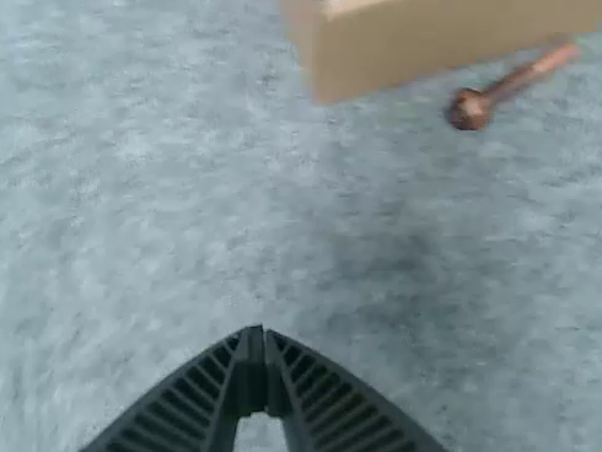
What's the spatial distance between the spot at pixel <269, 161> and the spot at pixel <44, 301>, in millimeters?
Straight line: 118 mm.
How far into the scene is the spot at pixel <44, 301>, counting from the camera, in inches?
Roughly 9.5 in.
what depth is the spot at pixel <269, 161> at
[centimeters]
About 26.4 cm.
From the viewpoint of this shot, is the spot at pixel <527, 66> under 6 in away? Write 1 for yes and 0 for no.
0
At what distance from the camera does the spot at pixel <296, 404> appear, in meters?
Somewhere near 0.099 m.
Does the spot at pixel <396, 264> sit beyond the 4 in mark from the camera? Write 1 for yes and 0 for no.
1
